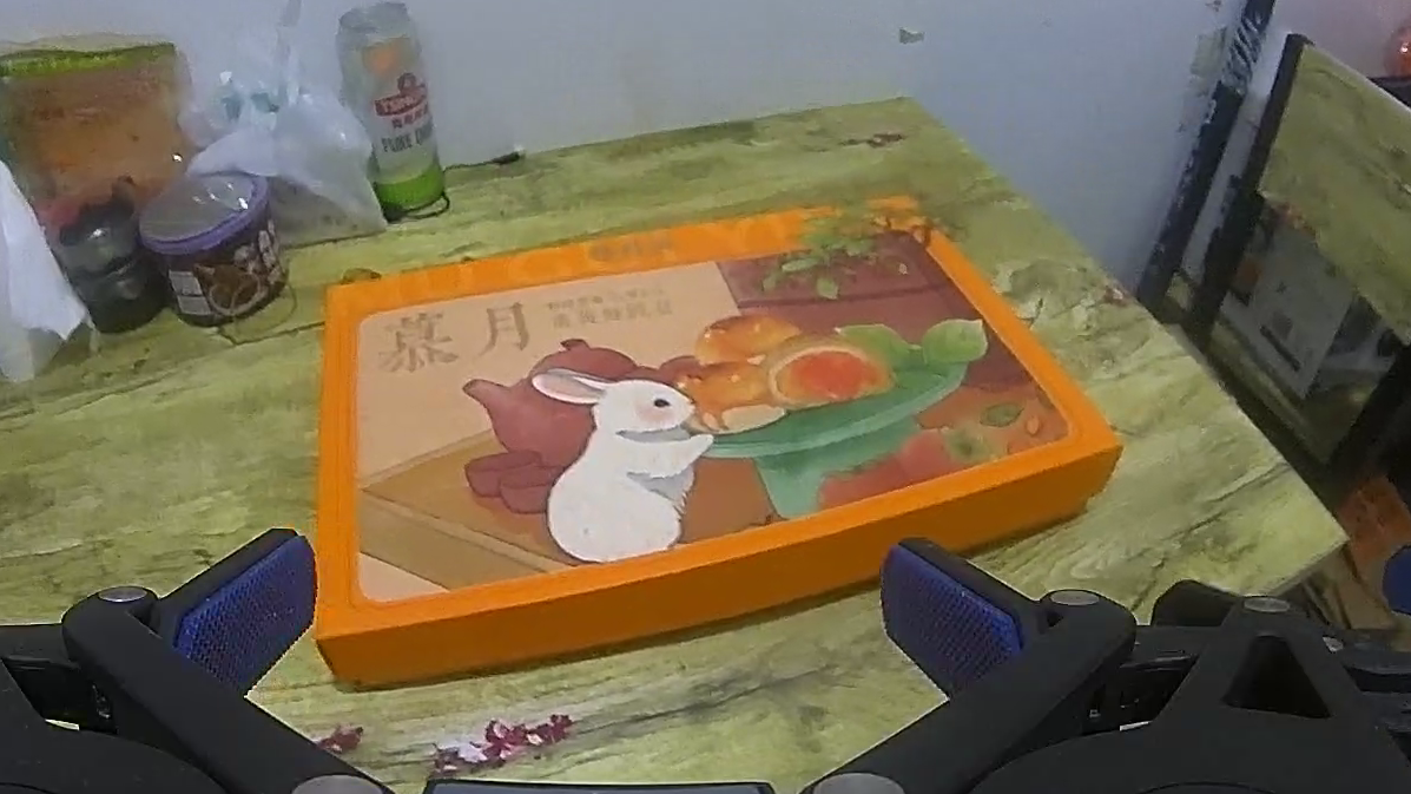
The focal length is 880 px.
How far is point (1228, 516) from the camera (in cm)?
40.6
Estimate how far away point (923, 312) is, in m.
0.477
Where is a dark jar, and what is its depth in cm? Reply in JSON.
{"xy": [215, 256], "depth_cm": 57.2}
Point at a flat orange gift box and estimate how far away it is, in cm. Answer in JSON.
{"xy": [692, 421], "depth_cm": 42.9}
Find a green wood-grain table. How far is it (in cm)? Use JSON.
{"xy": [8, 492], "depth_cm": 48.6}
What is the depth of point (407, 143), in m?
0.668
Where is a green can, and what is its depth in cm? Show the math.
Location: (397, 109)
Opposite edges: (355, 118), (431, 104)
Apparent size = √((431 - 355)² + (118 - 104)²) = 77 px
Actual size ≈ 5.9 cm
Distance from the camera = focal length · actual size / apparent size = 880 · 5.9 / 77 = 67.4 cm
